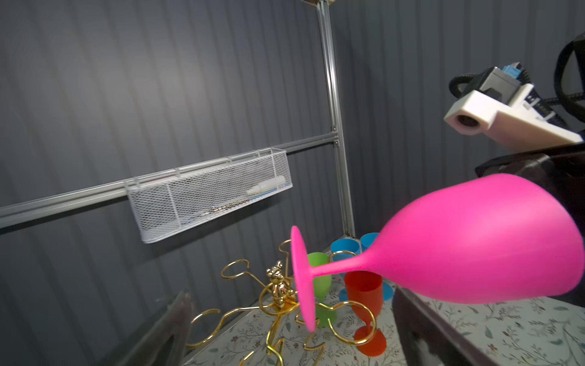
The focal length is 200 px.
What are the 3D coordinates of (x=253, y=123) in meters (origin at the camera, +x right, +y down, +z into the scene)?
(-0.131, -0.182, 0.673)

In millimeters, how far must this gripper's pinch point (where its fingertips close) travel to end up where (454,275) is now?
113

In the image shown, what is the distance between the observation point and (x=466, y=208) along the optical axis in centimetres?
13.9

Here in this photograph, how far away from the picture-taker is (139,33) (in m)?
0.471

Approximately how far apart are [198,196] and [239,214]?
0.209 m

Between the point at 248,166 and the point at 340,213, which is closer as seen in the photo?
the point at 248,166

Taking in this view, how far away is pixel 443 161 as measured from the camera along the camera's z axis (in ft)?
2.176

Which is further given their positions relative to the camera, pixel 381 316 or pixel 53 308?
pixel 381 316

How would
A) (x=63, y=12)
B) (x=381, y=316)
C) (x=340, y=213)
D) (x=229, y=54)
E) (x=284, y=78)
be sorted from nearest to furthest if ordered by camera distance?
(x=63, y=12) < (x=381, y=316) < (x=229, y=54) < (x=284, y=78) < (x=340, y=213)

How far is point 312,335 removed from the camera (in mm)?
546

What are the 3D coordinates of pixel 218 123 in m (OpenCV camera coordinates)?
(-0.217, -0.162, 0.600)

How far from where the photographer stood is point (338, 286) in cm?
69.2

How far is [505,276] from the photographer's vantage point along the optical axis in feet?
0.415

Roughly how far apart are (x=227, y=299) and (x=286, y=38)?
2.817 feet

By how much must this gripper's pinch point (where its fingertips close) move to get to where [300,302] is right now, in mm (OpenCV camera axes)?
(6, 22, 40)

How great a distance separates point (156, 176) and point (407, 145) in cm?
78.6

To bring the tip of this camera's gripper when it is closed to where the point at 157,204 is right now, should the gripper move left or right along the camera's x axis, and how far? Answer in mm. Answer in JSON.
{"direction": "left", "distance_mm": 270}

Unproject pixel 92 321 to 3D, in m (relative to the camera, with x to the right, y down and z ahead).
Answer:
(-0.445, 0.286, 0.452)

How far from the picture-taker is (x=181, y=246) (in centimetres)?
56.0

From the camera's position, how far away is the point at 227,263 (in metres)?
0.650

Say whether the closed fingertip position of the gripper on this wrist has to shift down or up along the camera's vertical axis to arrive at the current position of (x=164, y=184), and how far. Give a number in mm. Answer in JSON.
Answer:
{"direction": "up", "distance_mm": 49}

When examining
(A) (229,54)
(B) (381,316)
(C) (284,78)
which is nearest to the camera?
(B) (381,316)

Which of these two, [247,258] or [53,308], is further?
[247,258]

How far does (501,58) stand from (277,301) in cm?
74.0

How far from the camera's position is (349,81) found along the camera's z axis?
0.837m

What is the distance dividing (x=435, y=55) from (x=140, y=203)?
0.846 meters

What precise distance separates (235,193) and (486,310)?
2.306 feet
